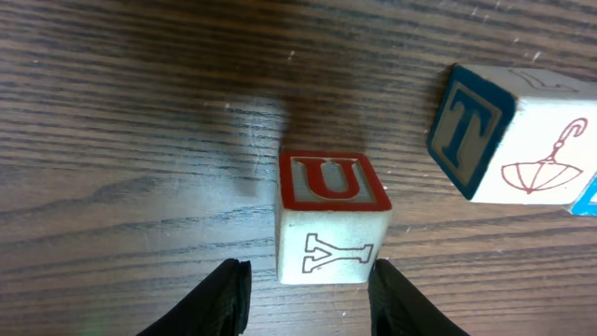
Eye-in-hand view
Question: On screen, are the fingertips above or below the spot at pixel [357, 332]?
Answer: In the shot, the fingertips are above the spot at pixel [357, 332].

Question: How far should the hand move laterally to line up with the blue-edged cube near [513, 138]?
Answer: Roughly 51 mm to the right.

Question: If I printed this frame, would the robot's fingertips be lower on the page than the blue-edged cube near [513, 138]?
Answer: Yes.

